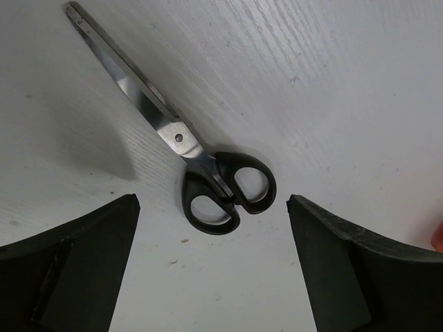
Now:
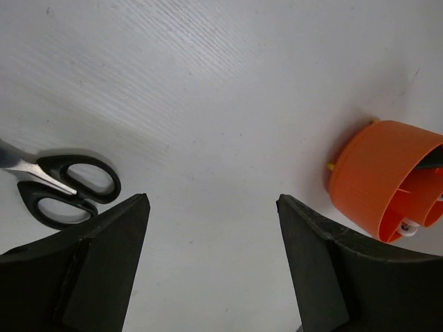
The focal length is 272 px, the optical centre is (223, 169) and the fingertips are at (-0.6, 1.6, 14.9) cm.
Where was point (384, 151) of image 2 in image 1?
out of view
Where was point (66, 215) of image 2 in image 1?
[208, 215]
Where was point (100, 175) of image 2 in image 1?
[258, 182]
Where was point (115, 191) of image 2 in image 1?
[265, 201]
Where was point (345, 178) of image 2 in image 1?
out of view
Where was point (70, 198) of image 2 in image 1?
[225, 200]
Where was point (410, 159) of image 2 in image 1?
out of view
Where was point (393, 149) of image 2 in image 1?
out of view
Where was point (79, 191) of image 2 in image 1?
[236, 196]
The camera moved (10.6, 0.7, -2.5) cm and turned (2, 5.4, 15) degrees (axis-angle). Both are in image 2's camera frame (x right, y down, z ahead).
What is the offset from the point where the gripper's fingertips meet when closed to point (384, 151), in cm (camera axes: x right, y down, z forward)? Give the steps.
In image 1: out of view, so can't triangulate
Depth ~ 30.8 cm
Right of the camera ~ 18.5 cm
Down from the camera ~ -2.1 cm
From the fingertips = (right, down, depth) - fingertips = (18.5, -2.1, 30.8) - (-0.6, 1.6, 14.9) = (19.1, -3.7, 15.9) cm
If I closed now, would that point be between the fingertips? no
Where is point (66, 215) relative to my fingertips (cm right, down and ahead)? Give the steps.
In image 1: (208, 215)
Lens distortion: small
Without the rotation = (208, 215) rotated by (-2, -5.4, -15) degrees = (196, 231)
Parallax in x = 196 - 66 = 130 px
Pixels from centre = 196 - 223 = -27 px
Depth = (focal length * move right - pixels from centre * move ahead) / parallax = (272 * 10.6 - (-27) * (-2.5)) / 130 = (2883.2 - 67.5) / 130 = 2815.7 / 130 = 21.7 cm
Right of the camera = (x - centre x) * depth / focal length = (66 - 223) * 21.7 / 272 = -12.5 cm
Down from the camera = (y - centre y) * depth / focal length = (215 - 169) * 21.7 / 272 = 3.7 cm
From the fingertips = (right, down, depth) - fingertips = (-12.5, 3.7, 21.7) - (-0.6, 1.6, 14.9) = (-11.9, 2.1, 6.8) cm
If I closed now, would that point be between the fingertips? no
